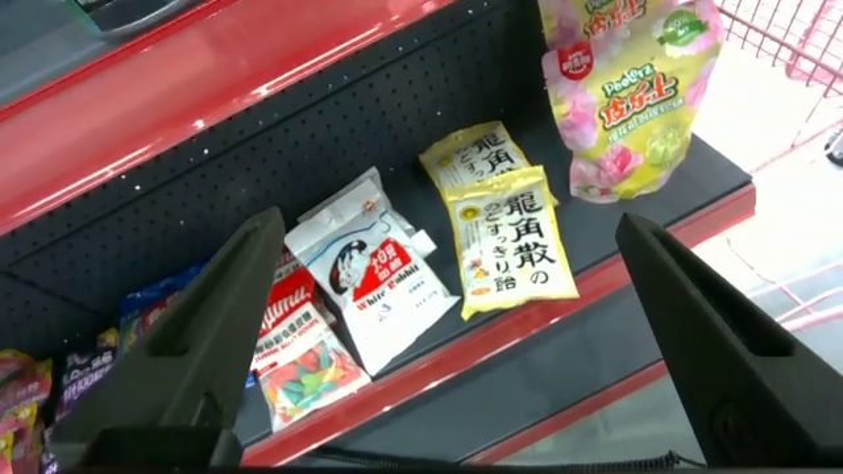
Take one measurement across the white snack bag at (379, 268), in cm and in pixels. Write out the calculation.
True size ≈ 11.4 cm
Opposite edges: (335, 301), (411, 246)
Size in the image = √((411 - 335)² + (301 - 246)²) = 94 px
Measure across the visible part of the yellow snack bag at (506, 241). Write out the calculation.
True size ≈ 12.2 cm
Opposite edges: (457, 251), (558, 231)
Size in the image = √((558 - 457)² + (251 - 231)²) = 103 px
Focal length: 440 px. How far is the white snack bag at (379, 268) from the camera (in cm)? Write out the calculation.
Distance = focal length · true size / size in the image = 440 · 11.4 / 94 = 53.4 cm
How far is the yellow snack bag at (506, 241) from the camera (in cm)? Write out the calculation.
Distance = focal length · true size / size in the image = 440 · 12.2 / 103 = 52.1 cm
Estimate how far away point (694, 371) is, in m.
0.094
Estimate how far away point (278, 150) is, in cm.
57.3
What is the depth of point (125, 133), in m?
0.175
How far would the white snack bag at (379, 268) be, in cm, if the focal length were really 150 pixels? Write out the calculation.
Distance = focal length · true size / size in the image = 150 · 11.4 / 94 = 18.2 cm
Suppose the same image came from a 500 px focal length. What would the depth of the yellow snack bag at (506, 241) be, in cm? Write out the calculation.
Distance = focal length · true size / size in the image = 500 · 12.2 / 103 = 59.2 cm
